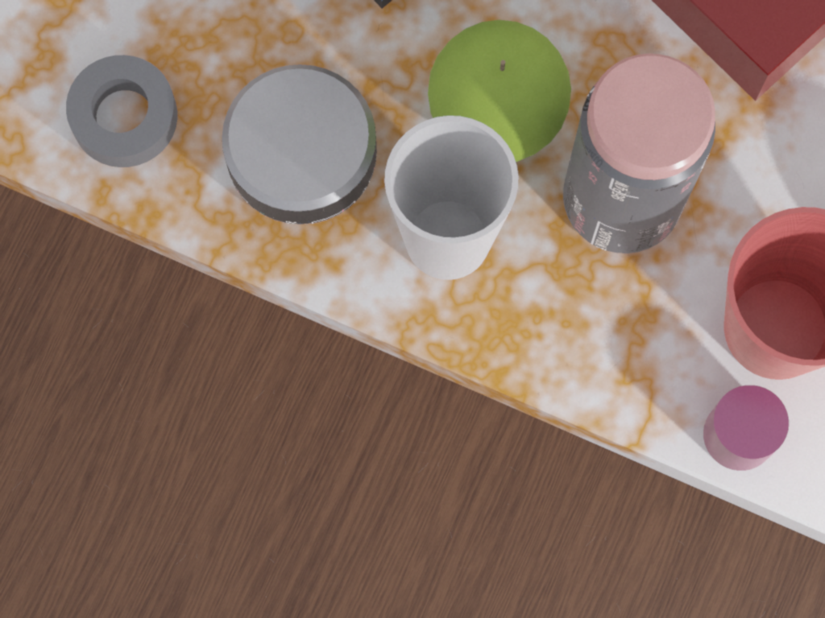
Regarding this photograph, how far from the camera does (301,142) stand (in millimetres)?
1104

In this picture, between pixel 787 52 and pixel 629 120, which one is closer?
pixel 629 120

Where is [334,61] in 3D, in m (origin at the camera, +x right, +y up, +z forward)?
(-0.045, 0.142, 1.153)

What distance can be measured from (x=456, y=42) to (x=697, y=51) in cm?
15.3

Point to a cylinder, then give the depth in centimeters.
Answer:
[746,427], 106.2 centimeters

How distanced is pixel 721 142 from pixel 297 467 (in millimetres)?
716

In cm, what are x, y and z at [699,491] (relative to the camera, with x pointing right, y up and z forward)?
(25.1, -15.9, 175.4)

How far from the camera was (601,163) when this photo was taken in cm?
100.2

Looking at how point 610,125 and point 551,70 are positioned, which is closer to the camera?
point 610,125

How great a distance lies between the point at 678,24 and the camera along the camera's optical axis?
45.44 inches

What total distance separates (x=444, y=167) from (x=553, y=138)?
89mm

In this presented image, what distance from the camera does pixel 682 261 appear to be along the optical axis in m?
1.125

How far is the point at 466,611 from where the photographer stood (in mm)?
1730

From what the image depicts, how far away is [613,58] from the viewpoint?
115.3 cm

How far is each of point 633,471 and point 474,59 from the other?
0.751m

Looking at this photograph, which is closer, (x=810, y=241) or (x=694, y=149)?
(x=694, y=149)

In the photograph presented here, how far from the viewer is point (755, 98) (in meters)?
1.143

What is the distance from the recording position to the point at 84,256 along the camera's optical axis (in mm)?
1804
